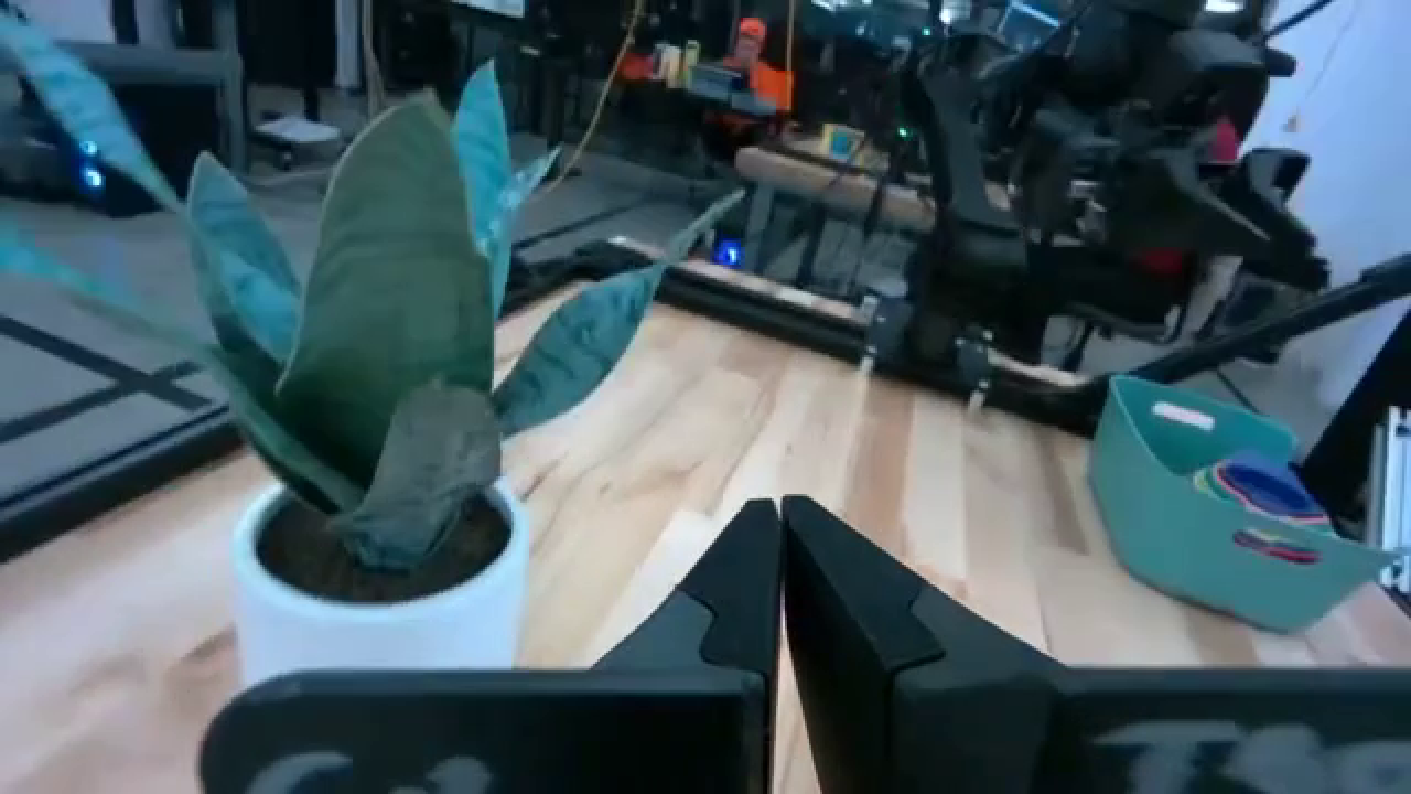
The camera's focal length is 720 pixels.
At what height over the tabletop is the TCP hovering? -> The drop is 0.187 m.
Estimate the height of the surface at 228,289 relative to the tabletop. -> It's 0.168 m up.
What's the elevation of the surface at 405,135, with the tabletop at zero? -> Its height is 0.226 m.
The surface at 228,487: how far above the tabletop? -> Its height is 0.000 m.
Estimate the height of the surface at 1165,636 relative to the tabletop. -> It's 0.000 m up.
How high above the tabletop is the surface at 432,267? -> Its height is 0.198 m.
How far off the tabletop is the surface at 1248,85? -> Its height is 0.292 m.
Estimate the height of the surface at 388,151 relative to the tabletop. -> Its height is 0.222 m.
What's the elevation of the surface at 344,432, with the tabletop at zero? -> Its height is 0.135 m.
